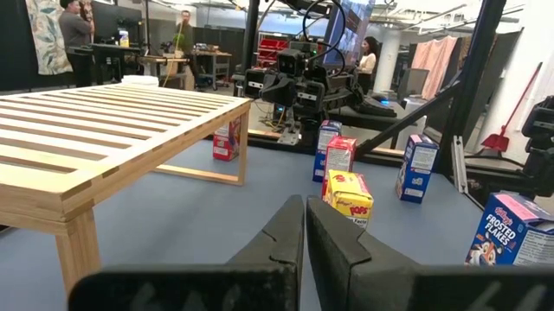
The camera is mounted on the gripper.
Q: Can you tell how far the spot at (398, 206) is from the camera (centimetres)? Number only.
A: 53.0
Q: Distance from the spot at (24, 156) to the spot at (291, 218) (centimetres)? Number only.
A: 19.2
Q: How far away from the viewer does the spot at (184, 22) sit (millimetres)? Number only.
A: 4609
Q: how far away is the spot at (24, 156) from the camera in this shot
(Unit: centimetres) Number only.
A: 17.7
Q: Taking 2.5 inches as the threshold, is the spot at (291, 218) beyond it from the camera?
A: Yes
